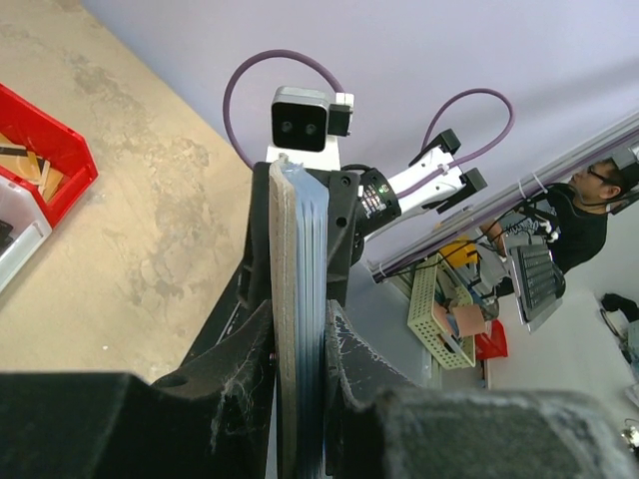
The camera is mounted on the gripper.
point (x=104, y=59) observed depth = 73.3 centimetres
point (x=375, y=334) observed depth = 92.3 centimetres
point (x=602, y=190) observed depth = 151.0 centimetres
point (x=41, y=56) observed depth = 63.7 centimetres
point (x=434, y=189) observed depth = 48.8 centimetres
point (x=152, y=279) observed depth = 59.0 centimetres
